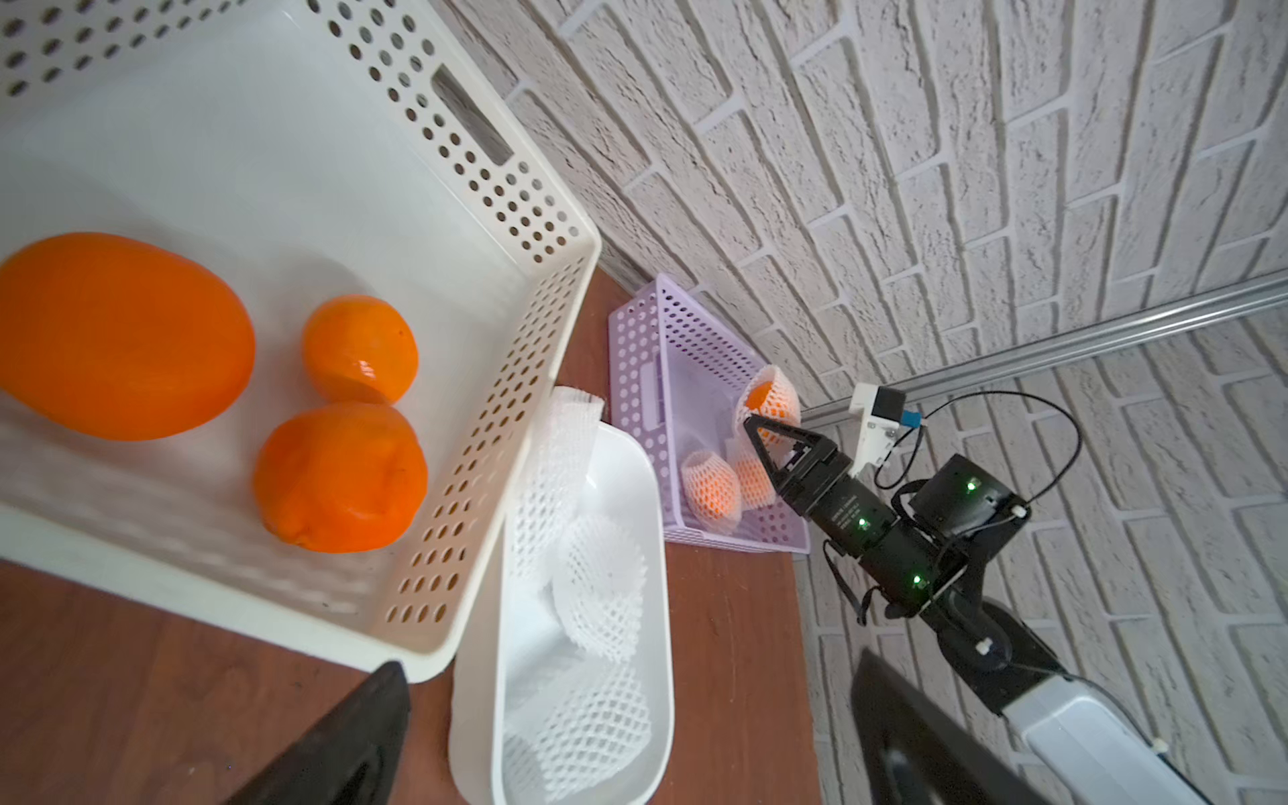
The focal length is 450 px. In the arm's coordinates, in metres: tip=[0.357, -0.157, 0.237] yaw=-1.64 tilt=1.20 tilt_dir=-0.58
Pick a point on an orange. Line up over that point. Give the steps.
Orange: pixel (127, 333)
Spot straight below the gripper: (275, 670)
Offset right in the picture ≈ -0.096 m
Offset up in the picture ≈ 0.104 m
Picture right, in the arm's axes = (cos(yaw), sin(yaw)) = (cos(-1.64), sin(-1.64)) = (-0.069, -0.998)
Picture up, in the arm's axes = (-sin(yaw), cos(yaw)) = (0.998, -0.069)
Move = offset right × picture right + offset up × picture up = -0.096 × (-0.069, -0.998) + 0.104 × (0.998, -0.069) = (0.110, 0.089) m
Goal = tip + move = (0.357, -0.157) + (0.110, 0.089) = (0.467, -0.068) m
Distance to move = √(0.110² + 0.089²) = 0.141 m
Lined up already (within 0.02 m)? 0.141 ≥ 0.02, so no
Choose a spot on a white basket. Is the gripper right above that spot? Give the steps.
White basket: pixel (257, 135)
Spot straight below the gripper: (275, 670)
Offset right in the picture ≈ -0.096 m
Offset up in the picture ≈ 0.267 m
Picture right, in the arm's axes = (cos(yaw), sin(yaw)) = (cos(-1.64), sin(-1.64)) = (-0.069, -0.998)
Picture up, in the arm's axes = (-sin(yaw), cos(yaw)) = (0.998, -0.069)
Move = offset right × picture right + offset up × picture up = -0.096 × (-0.069, -0.998) + 0.267 × (0.998, -0.069) = (0.273, 0.077) m
Goal = tip + move = (0.357, -0.157) + (0.273, 0.077) = (0.630, -0.080) m
Distance to move = √(0.273² + 0.077²) = 0.284 m
Lined up (within 0.02 m)? 0.284 ≥ 0.02, so no
